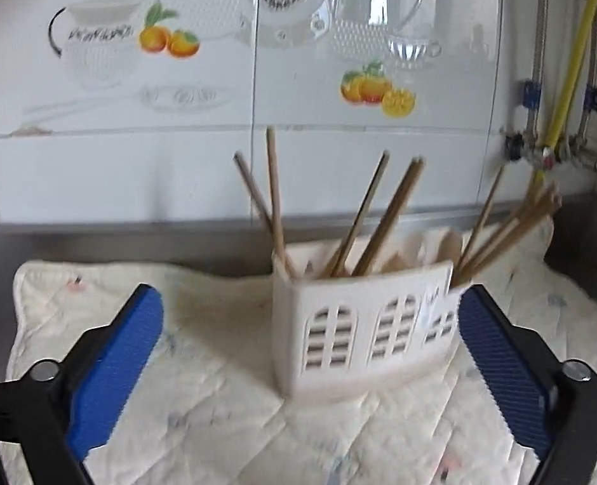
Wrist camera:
Give the depth of the surface at [359, 174] relative to the camera.

In camera coordinates, the surface at [359, 174] has a depth of 47.3 cm.

From the camera, how far is the surface at [528, 177]?

The camera sees the surface at [528, 177] at a depth of 54.6 cm.

How much distance separates the camera from the surface at [518, 59]?

From the lens, the surface at [518, 59] is about 44.8 cm away.

Distance between the surface at [359, 174] and the surface at [557, 268] please

The 3D distance between the surface at [359, 174] and the surface at [557, 268] comes to 42.4 cm.

